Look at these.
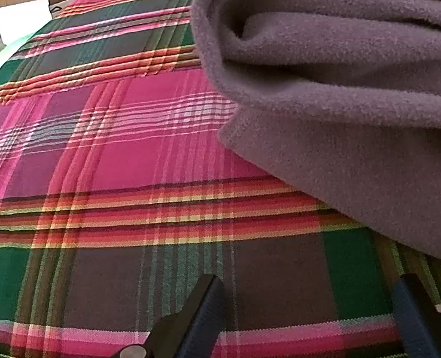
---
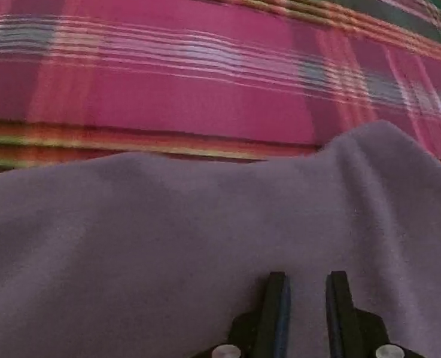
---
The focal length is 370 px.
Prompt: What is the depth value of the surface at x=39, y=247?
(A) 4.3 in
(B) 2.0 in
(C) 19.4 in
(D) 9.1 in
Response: A

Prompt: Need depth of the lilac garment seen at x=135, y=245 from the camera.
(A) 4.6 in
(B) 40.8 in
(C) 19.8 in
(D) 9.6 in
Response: A

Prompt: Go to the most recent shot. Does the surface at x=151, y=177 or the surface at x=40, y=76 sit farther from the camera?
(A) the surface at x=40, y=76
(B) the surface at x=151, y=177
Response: A

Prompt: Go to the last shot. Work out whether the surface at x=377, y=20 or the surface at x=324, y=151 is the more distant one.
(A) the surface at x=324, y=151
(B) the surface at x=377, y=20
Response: B

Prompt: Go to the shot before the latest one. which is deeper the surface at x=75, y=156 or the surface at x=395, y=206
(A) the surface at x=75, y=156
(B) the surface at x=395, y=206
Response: A

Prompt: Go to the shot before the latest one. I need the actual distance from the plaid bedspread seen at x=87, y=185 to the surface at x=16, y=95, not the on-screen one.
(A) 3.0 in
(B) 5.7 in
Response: B

